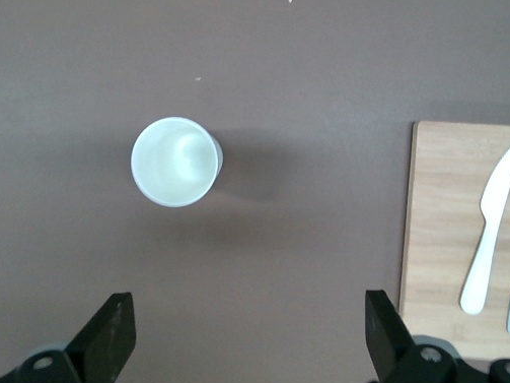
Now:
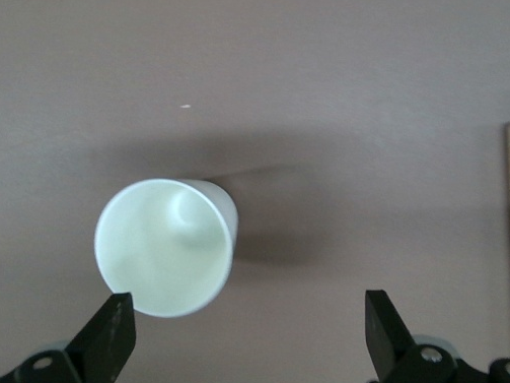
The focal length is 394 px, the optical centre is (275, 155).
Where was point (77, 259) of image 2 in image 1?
[104, 176]
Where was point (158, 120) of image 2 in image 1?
[177, 85]
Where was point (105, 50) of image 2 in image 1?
[147, 31]
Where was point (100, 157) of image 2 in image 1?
[132, 106]
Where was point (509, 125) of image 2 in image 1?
[414, 123]
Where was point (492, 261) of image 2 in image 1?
[391, 213]
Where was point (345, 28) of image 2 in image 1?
[314, 42]
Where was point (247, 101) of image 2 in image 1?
[241, 81]
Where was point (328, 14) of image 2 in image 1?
[304, 30]
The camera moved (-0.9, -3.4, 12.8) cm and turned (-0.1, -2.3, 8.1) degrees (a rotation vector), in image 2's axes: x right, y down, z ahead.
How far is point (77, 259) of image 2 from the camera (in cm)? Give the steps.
In image 1: (104, 176)
Lens distortion: small
Without the rotation = (104, 176) rotated by (0.1, 2.3, -8.1) degrees = (127, 197)
Shift in y = 197 - 259 = -62 px
Pixels from centre = 197 - 155 = 42 px
Depth = (focal length * move down - pixels from centre * move ahead) / shift = (394 * (-3.4) - 42 * 12.8) / (-62) = (-1339.6 - 537.6) / (-62) = -1877.2 / (-62) = 30.3 cm
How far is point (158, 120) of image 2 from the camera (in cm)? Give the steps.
In image 1: (177, 85)
Lens distortion: small
Without the rotation = (177, 85) rotated by (0.1, 2.3, -8.1) degrees = (185, 98)
Shift in x = 185 - 158 = 27 px
Pixels from centre = 185 - 275 = -90 px
Depth = (focal length * move right - pixels from centre * move ahead) / shift = (394 * (-0.9) - (-90) * 12.8) / 27 = (-354.6 - (-1152)) / 27 = 797.4 / 27 = 29.5 cm
